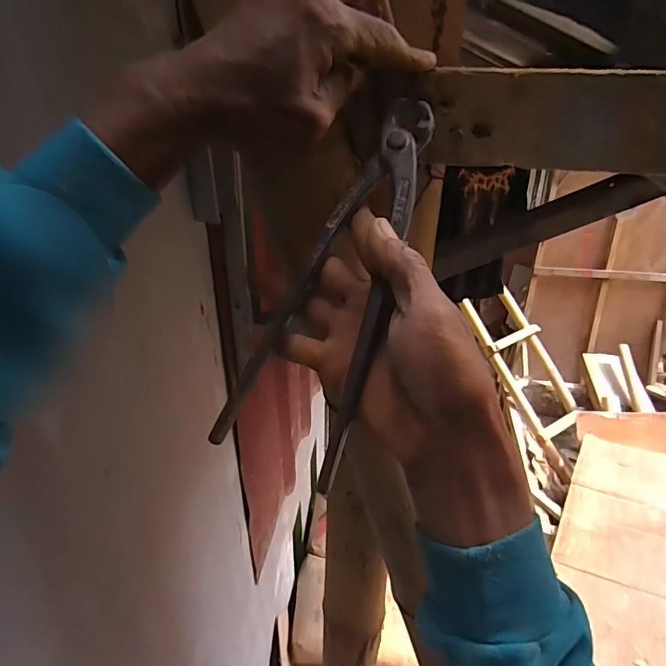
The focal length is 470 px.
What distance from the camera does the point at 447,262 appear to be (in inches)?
29.91

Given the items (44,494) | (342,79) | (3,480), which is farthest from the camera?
(44,494)

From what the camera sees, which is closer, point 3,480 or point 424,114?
point 424,114

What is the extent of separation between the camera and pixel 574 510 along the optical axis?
209.2 centimetres

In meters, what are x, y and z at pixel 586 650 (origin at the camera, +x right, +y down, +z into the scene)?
(0.111, 0.139, 0.207)

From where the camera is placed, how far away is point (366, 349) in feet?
0.813

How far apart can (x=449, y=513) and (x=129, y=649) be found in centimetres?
58.4

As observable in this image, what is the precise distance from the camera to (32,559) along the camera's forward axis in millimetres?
419

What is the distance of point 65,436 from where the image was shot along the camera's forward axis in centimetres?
44.4

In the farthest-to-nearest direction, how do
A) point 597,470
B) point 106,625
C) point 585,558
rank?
1. point 597,470
2. point 585,558
3. point 106,625

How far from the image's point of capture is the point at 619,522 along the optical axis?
6.524 feet

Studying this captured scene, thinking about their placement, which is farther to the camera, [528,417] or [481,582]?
[528,417]

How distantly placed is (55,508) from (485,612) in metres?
0.399

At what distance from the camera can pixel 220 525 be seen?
0.909 m

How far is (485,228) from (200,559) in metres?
0.743

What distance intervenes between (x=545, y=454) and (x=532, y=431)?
13.7cm

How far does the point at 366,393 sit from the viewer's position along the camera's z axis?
247 millimetres

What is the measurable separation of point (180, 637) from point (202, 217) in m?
0.658

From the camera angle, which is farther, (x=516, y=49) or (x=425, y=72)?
(x=516, y=49)

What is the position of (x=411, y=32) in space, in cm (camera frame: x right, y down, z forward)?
(5.1, -19.4, 30.5)

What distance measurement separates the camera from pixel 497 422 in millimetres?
219

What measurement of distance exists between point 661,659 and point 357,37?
2.251m

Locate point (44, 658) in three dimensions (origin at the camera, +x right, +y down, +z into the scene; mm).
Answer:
(-267, 302, 439)
